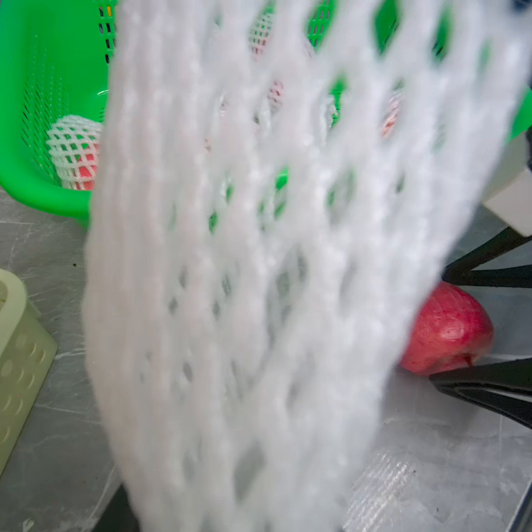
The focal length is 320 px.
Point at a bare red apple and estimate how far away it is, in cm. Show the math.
Position in the image: (453, 329)
Endpoints: (437, 372), (468, 295)
Apparent size = √((468 − 437)² + (372 − 295)²) = 83 px
Physical size ≈ 4.9 cm
Distance = focal length × physical size ÷ apparent size = 320 × 4.9 ÷ 83 = 18.9 cm
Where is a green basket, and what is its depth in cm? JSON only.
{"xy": [56, 39], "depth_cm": 28.7}
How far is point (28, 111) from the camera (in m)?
0.215
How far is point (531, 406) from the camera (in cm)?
17.6
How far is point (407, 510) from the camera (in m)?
0.200
